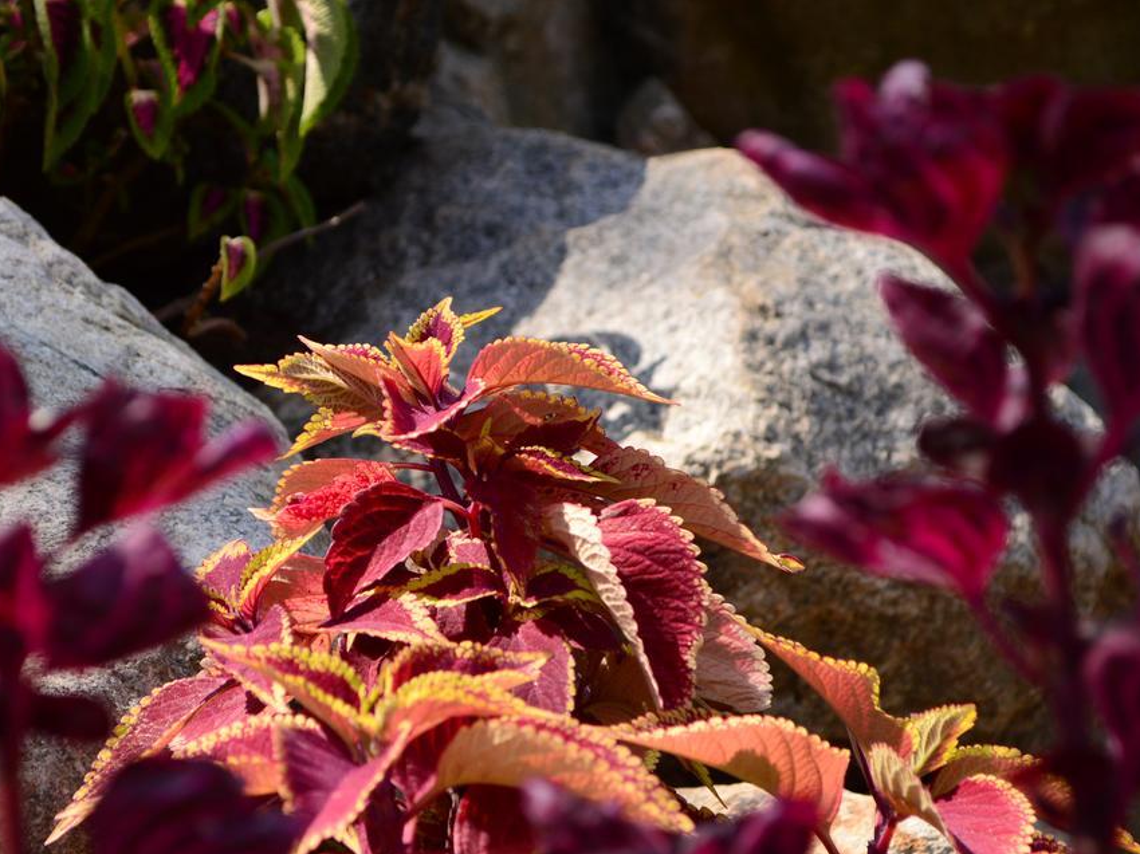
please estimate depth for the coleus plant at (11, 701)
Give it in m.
about 0.733 m

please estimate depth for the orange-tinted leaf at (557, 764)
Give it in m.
about 0.966 m

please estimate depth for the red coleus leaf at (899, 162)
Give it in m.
about 0.714 m

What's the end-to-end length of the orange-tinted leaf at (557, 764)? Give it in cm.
about 9.2 cm

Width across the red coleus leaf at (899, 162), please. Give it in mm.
about 52 mm

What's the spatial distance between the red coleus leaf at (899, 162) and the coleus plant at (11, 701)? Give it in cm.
about 30.8 cm

